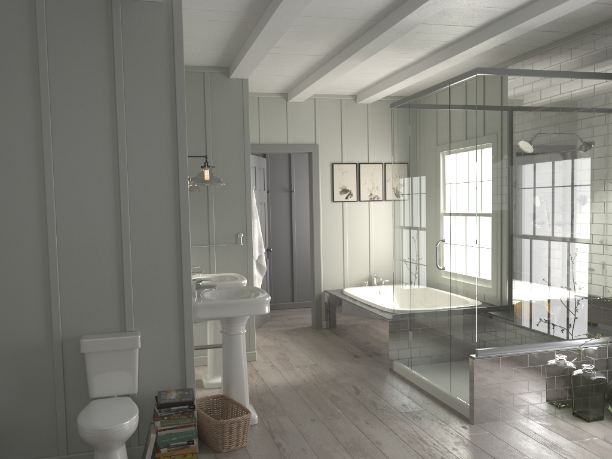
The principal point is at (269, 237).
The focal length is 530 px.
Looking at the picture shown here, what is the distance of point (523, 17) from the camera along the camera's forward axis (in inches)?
140

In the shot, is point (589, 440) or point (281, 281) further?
point (281, 281)

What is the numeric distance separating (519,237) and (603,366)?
1157 mm

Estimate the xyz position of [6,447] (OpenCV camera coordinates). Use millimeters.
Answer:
(-1477, 1183, 2974)

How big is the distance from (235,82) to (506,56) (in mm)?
2467

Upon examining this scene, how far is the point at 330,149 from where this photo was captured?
6258 millimetres

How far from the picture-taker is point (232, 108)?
4.94 meters

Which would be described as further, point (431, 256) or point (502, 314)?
point (431, 256)

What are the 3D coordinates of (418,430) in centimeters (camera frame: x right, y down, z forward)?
(98, 127, 348)

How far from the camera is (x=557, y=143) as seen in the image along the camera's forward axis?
3618 mm

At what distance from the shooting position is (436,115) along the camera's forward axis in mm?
3920

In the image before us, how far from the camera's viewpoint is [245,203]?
502 cm

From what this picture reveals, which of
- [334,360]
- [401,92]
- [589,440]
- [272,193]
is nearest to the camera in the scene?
[589,440]

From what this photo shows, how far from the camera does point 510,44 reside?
4379 mm

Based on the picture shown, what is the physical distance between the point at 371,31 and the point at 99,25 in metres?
1.97

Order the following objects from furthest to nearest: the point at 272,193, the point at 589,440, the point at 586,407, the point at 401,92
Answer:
the point at 272,193
the point at 401,92
the point at 586,407
the point at 589,440

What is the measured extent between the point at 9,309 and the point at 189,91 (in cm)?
267

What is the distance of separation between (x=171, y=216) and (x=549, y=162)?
2573 millimetres

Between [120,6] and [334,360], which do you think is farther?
[334,360]

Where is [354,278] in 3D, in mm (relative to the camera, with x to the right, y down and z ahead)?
(1041, 491, 6421)

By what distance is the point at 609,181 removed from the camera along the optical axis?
147 inches

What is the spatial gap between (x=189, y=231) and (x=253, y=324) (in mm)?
2162

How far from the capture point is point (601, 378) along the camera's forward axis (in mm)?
3512
